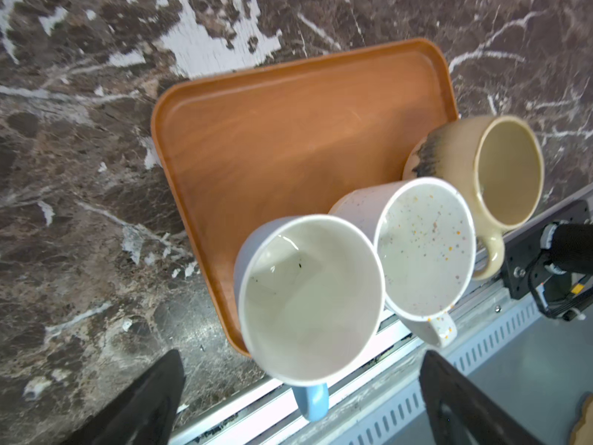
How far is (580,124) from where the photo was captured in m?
0.38

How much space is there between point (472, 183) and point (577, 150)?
37.0 cm

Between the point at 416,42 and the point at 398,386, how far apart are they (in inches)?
13.80

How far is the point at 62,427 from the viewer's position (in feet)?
0.61

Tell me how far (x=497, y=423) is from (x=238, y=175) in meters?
0.20

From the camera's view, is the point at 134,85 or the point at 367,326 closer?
the point at 367,326

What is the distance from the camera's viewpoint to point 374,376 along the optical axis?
0.27m

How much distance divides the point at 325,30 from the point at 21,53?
0.24m

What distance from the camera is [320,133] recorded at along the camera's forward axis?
240 millimetres

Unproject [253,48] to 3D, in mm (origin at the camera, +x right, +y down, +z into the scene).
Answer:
(-38, -145, 222)

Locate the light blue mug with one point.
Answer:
[310, 300]

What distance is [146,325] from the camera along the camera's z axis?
20.0 centimetres

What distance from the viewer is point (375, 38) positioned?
0.857 feet

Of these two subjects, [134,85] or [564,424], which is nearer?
[134,85]

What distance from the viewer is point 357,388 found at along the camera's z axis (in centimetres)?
26.2

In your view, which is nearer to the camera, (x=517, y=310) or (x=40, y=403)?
(x=40, y=403)

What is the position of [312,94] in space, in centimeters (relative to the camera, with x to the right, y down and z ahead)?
(1.5, -11.4, 23.7)

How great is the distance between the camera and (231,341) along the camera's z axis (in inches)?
8.11
